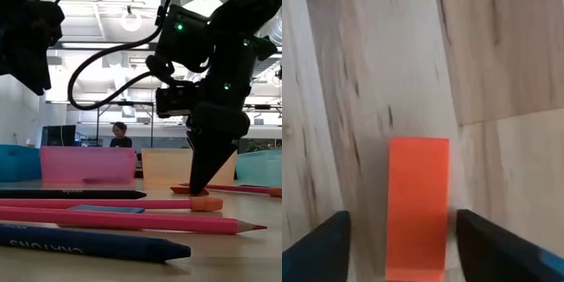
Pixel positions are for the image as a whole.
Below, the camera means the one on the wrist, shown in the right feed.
### Give an estimate of the overall length of the orange-red eraser seen at (416, 208). Use m. Answer in a sentence.
It comes to about 0.043 metres.

### Does the orange-red eraser seen at (416, 208) measure wider than 0.04 metres across? True or false?
False.

